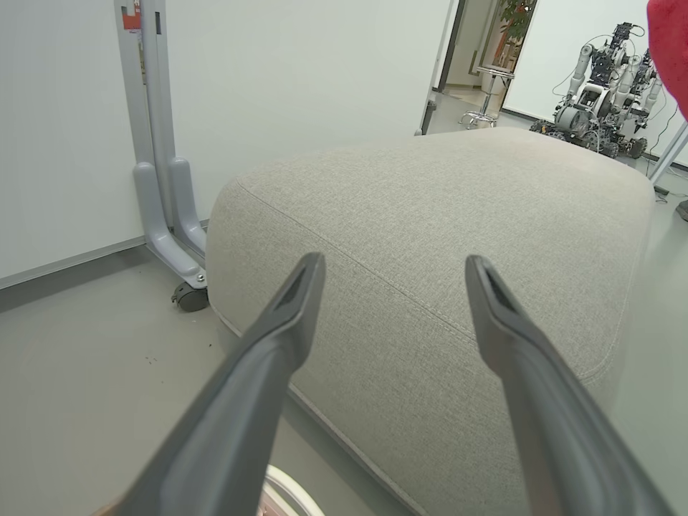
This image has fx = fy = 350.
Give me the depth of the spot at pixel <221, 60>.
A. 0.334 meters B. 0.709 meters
B
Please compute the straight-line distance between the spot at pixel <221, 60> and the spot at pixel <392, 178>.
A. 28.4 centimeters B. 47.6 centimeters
B
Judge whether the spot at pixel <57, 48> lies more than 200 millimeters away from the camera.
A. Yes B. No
A
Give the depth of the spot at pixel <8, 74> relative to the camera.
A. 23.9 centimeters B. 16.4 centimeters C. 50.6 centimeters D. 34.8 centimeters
C
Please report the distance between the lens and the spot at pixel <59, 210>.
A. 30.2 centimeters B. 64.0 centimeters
B
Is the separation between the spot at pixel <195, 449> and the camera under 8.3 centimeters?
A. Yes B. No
A
